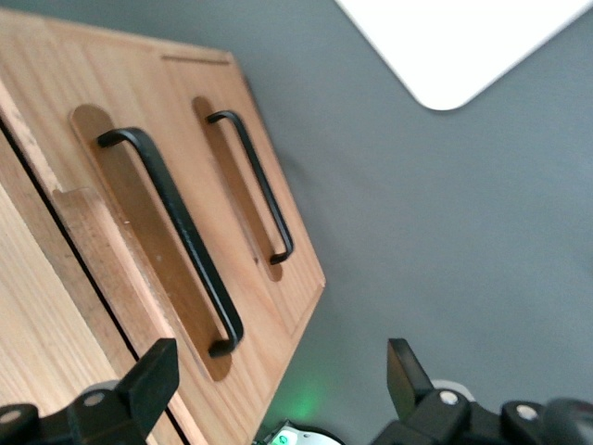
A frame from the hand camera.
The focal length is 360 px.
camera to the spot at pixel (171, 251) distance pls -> 9.9 in
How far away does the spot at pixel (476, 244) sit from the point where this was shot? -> 17.6 in
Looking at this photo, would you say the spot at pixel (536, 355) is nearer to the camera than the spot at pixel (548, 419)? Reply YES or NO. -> NO
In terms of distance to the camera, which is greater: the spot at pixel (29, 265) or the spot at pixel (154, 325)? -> The spot at pixel (154, 325)
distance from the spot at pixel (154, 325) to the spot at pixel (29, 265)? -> 3.1 in
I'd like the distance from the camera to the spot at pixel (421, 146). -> 16.8 in
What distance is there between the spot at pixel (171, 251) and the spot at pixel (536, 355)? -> 19.3 in
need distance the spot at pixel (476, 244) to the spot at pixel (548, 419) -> 15.7 in
